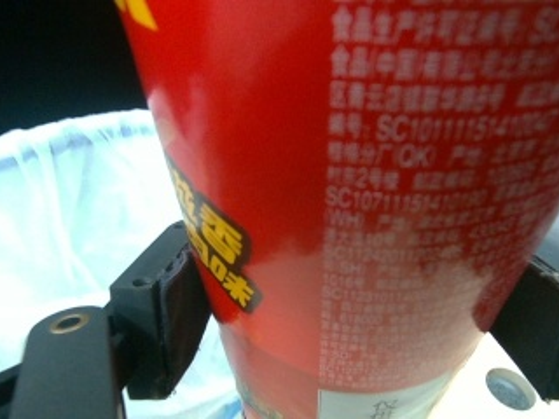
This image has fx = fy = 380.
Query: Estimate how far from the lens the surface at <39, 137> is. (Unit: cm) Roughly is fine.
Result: 27 centimeters
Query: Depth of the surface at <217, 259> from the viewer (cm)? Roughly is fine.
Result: 6 centimeters
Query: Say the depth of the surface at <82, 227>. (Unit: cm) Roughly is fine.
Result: 31 centimeters
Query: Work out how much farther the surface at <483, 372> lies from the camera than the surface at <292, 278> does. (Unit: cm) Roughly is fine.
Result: 33 centimeters
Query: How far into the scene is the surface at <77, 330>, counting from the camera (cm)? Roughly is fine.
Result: 6 centimeters
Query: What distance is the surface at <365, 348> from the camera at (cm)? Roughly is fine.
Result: 6 centimeters
